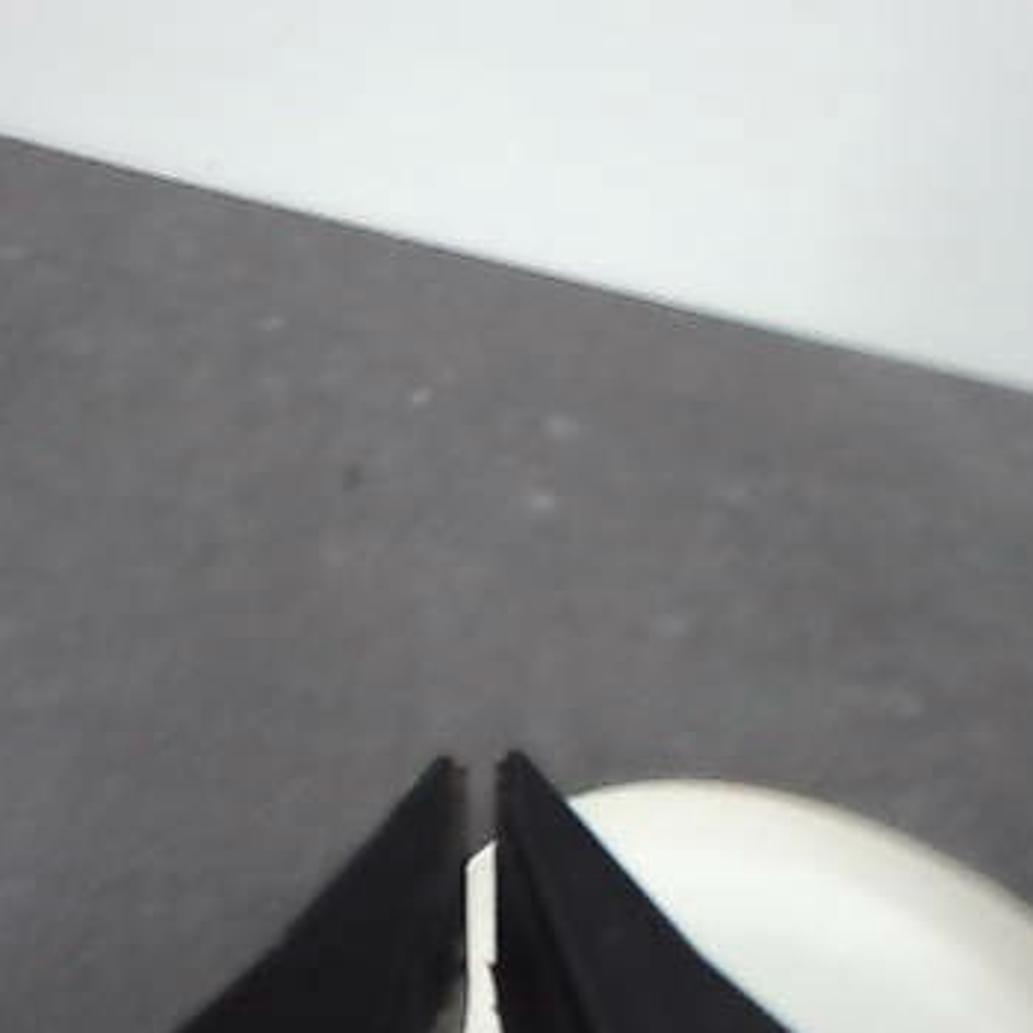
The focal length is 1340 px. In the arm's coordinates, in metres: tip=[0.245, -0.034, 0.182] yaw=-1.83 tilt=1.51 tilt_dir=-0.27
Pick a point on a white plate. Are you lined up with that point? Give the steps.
White plate: at (954, 1004)
Spot straight below the gripper: below the image
Error right in the image ≈ 0.167 m
Error up in the image ≈ 0.162 m
Image right, in the arm's axes = (cos(yaw), sin(yaw)) = (cos(-1.83), sin(-1.83)) = (-0.256, -0.967)
Image up, in the arm's axes = (-sin(yaw), cos(yaw)) = (0.967, -0.256)
Move = error right × image right + error up × image up = 0.167 × (-0.256, -0.967) + 0.162 × (0.967, -0.256) = (0.114, -0.203) m
Target = tip + move = (0.245, -0.034) + (0.114, -0.203) = (0.359, -0.237) m
Length of the move = √(0.114² + (-0.203)²) = 0.233 m
Lined up (within 0.02 m)? 0.233 ≥ 0.02, so no
